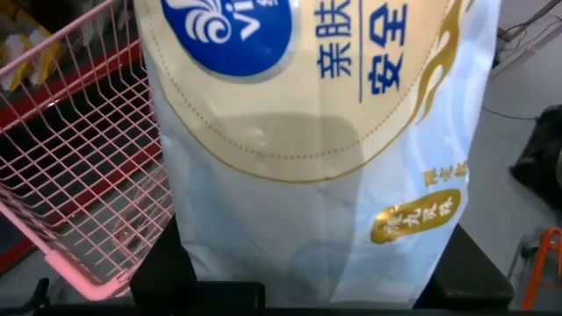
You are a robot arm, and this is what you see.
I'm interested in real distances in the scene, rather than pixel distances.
What's the straight distance from pixel column 32, row 38 over to pixel column 16, row 126?
=> 7.3 inches.
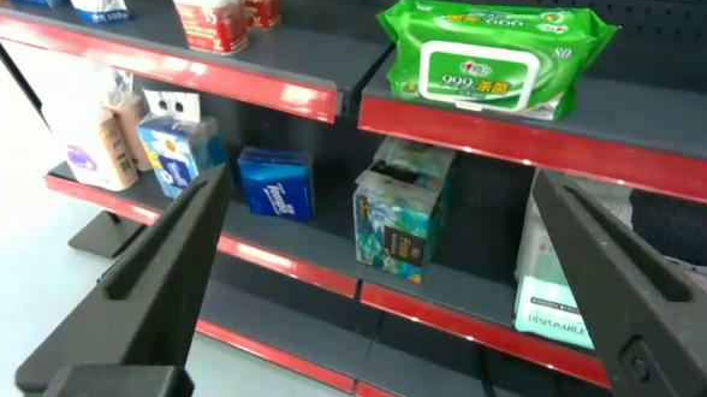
What's the straight distance from pixel column 510, row 249 over to pixel column 379, row 297?
=> 11.3 inches.
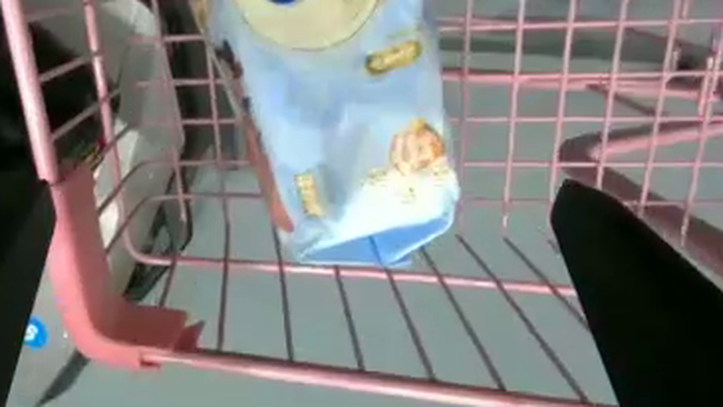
What's the straight distance from pixel column 106, row 312 over to pixel column 344, row 74?
=> 5.3 inches.
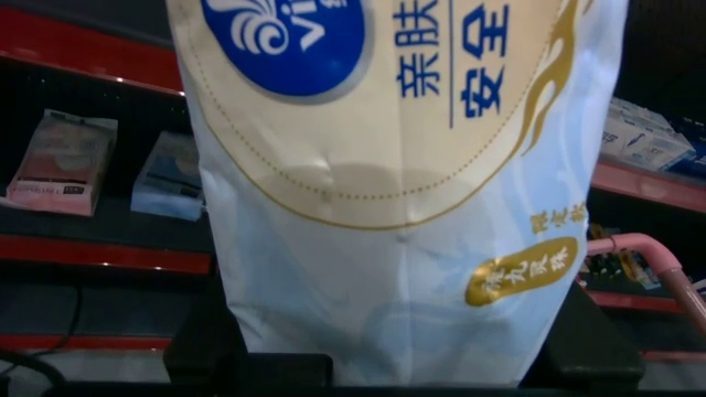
What's the straight distance from pixel column 183, row 250 over to pixel column 19, row 237?
=> 9.6 inches.
